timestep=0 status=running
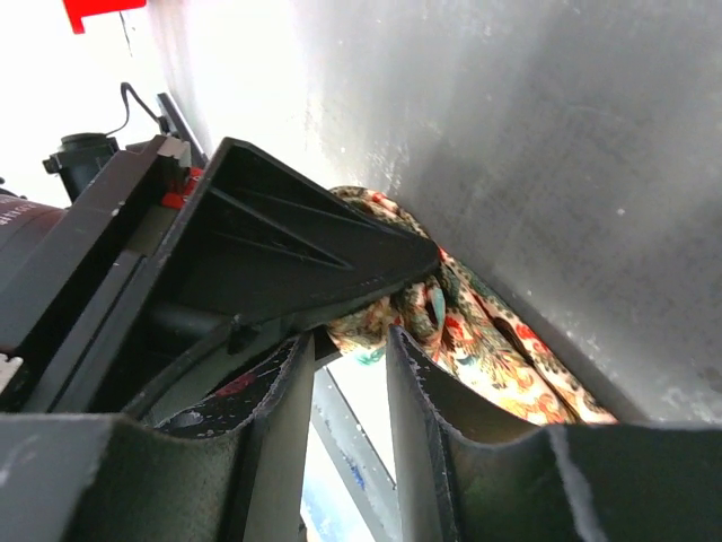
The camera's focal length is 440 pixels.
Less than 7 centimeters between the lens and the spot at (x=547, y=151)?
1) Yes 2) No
2

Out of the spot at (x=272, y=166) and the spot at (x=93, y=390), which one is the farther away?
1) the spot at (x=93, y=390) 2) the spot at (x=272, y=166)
2

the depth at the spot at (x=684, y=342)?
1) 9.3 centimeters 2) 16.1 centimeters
1

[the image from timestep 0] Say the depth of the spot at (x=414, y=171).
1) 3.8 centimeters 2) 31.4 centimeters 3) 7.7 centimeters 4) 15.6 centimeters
4

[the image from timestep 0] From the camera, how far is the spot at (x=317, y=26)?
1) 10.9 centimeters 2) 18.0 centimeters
2

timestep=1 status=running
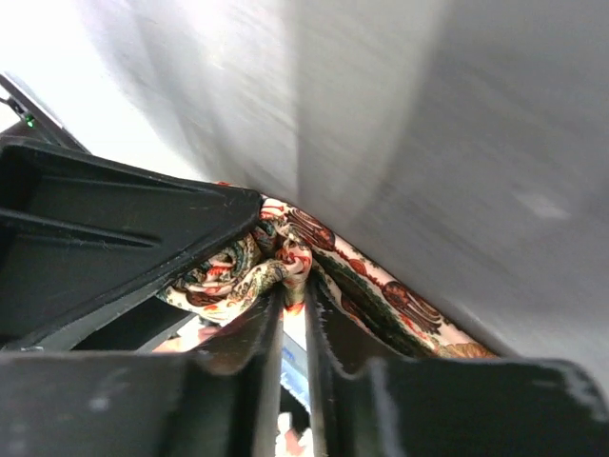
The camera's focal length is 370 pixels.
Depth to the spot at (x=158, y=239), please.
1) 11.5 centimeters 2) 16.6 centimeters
1

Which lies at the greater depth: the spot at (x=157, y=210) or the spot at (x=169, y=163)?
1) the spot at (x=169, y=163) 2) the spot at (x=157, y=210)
1

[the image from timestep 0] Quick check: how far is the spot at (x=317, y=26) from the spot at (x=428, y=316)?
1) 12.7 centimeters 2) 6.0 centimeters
1

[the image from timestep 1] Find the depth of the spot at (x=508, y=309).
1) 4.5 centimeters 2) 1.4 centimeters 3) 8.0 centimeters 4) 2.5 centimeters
3

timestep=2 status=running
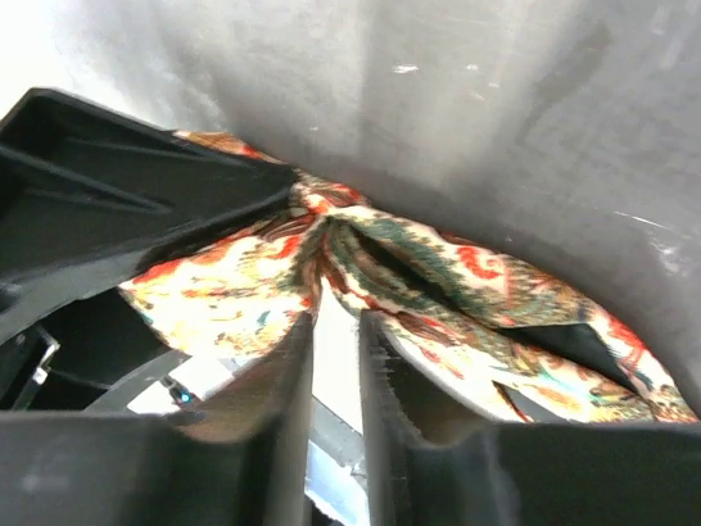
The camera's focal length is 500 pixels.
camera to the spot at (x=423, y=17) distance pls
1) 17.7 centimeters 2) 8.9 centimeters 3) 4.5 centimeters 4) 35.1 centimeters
2

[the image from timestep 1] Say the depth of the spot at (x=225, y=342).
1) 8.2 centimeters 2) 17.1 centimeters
1

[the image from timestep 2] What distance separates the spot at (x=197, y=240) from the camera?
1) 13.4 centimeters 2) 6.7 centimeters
1

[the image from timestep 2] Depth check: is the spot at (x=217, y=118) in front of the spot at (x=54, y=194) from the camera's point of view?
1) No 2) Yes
1

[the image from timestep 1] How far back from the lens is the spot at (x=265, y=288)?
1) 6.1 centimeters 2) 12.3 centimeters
2

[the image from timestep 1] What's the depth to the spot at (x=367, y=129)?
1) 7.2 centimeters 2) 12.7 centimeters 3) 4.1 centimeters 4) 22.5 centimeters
1

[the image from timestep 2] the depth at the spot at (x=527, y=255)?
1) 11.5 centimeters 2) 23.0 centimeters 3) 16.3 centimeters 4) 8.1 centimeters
1

